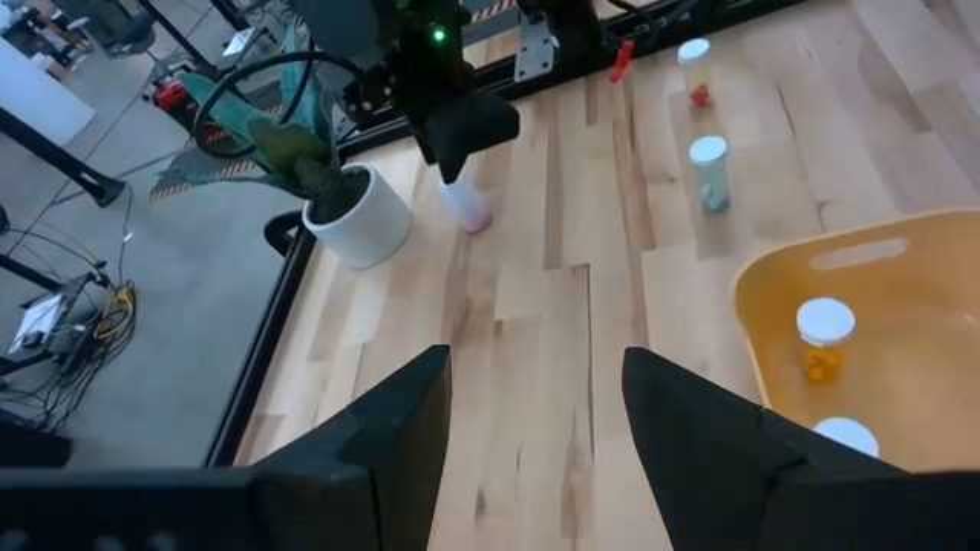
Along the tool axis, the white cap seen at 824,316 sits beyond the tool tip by 14 cm.
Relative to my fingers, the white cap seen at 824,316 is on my right.
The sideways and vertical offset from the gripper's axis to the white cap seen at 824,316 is 17 cm to the right and 5 cm down.
